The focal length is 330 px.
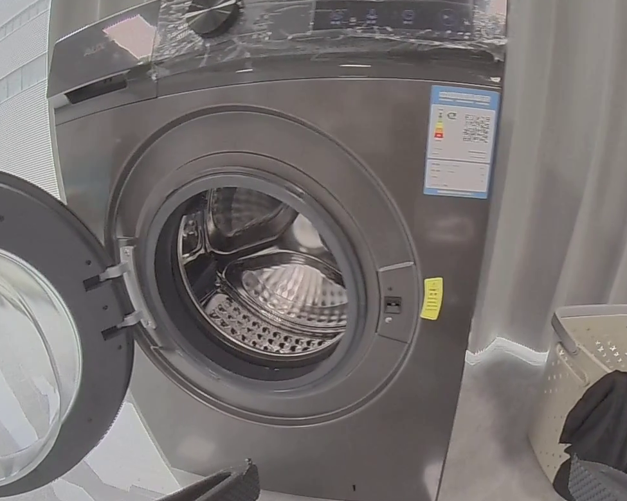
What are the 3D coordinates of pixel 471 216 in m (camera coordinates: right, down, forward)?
(0.163, -0.040, 0.328)

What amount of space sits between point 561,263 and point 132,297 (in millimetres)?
1025

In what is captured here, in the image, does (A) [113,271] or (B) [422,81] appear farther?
(A) [113,271]

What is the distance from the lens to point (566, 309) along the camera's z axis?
549 mm

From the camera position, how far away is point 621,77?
2.056 feet

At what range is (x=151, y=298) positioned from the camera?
19.44 inches

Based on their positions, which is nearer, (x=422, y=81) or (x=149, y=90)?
(x=422, y=81)

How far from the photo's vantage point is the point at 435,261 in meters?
0.355

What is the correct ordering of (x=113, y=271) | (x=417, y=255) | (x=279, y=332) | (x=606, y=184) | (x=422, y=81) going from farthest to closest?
(x=606, y=184), (x=279, y=332), (x=113, y=271), (x=417, y=255), (x=422, y=81)

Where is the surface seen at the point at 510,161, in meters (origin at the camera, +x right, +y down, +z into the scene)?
(0.473, -0.239, 0.737)

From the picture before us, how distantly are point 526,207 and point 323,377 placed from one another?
30.94 inches

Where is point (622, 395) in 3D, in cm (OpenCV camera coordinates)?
(43.9, 20.6, 32.1)

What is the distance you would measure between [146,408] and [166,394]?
0.089m

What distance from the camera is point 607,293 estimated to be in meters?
0.761

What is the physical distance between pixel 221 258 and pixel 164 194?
1.212ft

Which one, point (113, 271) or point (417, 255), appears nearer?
point (417, 255)

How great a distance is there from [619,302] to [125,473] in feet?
4.904

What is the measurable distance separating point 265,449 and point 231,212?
0.482 metres

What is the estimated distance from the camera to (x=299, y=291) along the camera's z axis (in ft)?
2.474

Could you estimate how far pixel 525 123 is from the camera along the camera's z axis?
2.381 ft

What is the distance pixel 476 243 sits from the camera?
0.335 metres

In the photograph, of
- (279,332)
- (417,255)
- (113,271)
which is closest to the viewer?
(417,255)

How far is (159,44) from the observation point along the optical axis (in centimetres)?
35.5
